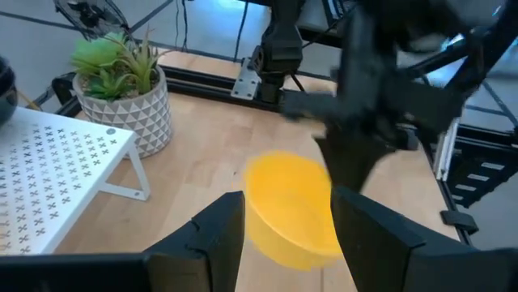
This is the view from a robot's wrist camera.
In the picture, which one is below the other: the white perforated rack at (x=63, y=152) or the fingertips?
In the picture, the fingertips are below the white perforated rack at (x=63, y=152).

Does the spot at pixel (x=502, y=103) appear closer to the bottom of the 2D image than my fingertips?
No.

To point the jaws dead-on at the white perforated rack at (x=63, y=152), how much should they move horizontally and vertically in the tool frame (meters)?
Aligning the claw with the white perforated rack at (x=63, y=152) in gripper coordinates takes 0.225 m left and 0.045 m down.

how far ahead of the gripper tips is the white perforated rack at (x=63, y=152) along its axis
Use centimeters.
The forward distance from the fingertips along the approach axis to the white perforated rack at (x=63, y=152) is 16.6 cm.

